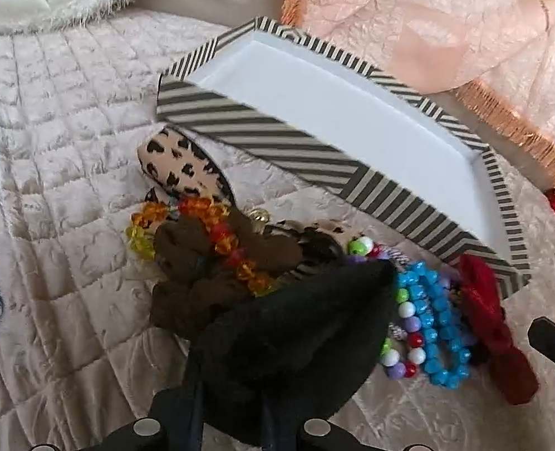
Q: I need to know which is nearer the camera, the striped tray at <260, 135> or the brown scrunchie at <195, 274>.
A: The brown scrunchie is closer to the camera.
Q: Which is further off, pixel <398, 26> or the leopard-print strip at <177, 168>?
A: Pixel <398, 26>, it's more distant.
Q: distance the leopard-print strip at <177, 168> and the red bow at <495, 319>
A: 0.201 m
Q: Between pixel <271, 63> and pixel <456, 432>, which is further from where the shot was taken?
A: I think pixel <271, 63>.
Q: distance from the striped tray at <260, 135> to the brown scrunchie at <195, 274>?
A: Just about 0.124 m.
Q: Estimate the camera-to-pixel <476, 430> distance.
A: Estimated at 0.166 m.
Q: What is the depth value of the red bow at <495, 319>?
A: It's about 0.175 m away.
